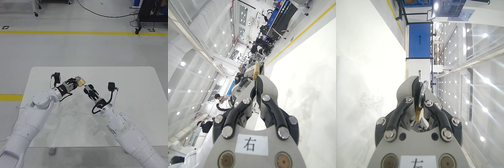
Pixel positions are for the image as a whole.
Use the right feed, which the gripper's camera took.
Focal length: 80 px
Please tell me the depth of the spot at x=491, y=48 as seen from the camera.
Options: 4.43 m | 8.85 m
4.43 m
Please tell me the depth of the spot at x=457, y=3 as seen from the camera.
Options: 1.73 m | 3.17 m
1.73 m
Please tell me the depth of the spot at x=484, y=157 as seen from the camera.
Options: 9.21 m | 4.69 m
4.69 m
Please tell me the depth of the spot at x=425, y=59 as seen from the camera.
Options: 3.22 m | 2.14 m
3.22 m
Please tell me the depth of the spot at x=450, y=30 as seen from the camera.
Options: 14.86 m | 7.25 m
7.25 m
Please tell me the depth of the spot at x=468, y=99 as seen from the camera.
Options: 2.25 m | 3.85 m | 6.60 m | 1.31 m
6.60 m
